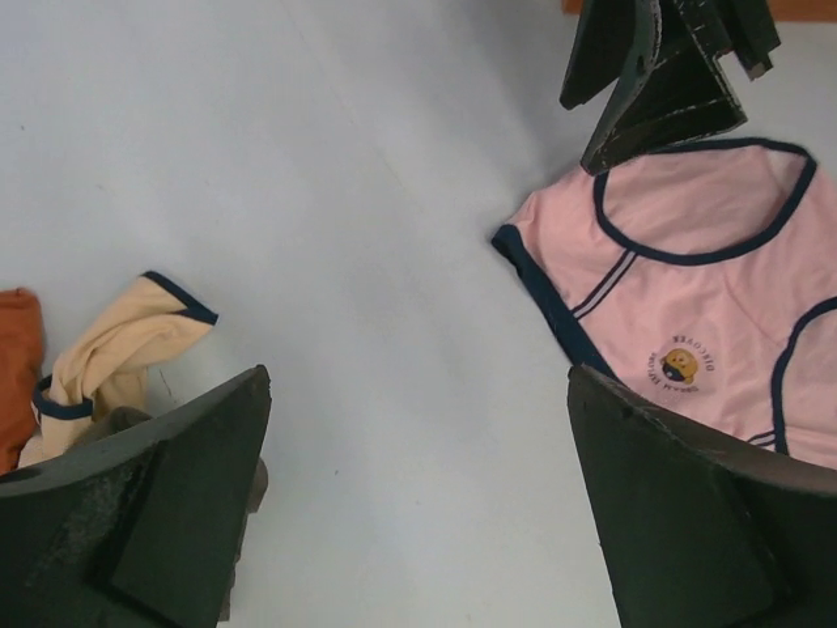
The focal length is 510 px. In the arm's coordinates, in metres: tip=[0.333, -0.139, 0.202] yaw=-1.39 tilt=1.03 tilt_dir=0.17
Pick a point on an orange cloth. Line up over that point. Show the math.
Orange cloth: pixel (21, 327)
Spot straight below the gripper: (417, 388)
Offset right in the picture ≈ -0.253 m
Offset up in the picture ≈ 0.040 m
Picture right, in the arm's axes = (cos(yaw), sin(yaw)) = (cos(-1.39), sin(-1.39)) = (0.180, -0.984)
Picture up, in the arm's axes = (-sin(yaw), cos(yaw)) = (0.984, 0.180)
Move = offset right × picture right + offset up × picture up = -0.253 × (0.180, -0.984) + 0.040 × (0.984, 0.180) = (-0.006, 0.256) m
New position = tip + move = (0.333, -0.139) + (-0.006, 0.256) = (0.327, 0.117) m
Distance to move = √((-0.006)² + 0.256²) = 0.256 m
Already lined up (within 0.02 m)? 0.256 ≥ 0.02, so no
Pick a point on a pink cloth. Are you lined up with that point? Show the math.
Pink cloth: pixel (678, 271)
Spot straight below the gripper: (417, 388)
Offset right in the picture ≈ 0.179 m
Offset up in the picture ≈ 0.076 m
Picture right, in the arm's axes = (cos(yaw), sin(yaw)) = (cos(-1.39), sin(-1.39)) = (0.180, -0.984)
Picture up, in the arm's axes = (-sin(yaw), cos(yaw)) = (0.984, 0.180)
Move = offset right × picture right + offset up × picture up = 0.179 × (0.180, -0.984) + 0.076 × (0.984, 0.180) = (0.107, -0.162) m
New position = tip + move = (0.333, -0.139) + (0.107, -0.162) = (0.440, -0.301) m
Distance to move = √(0.107² + (-0.162)²) = 0.194 m
Lined up (within 0.02 m)? 0.194 ≥ 0.02, so no
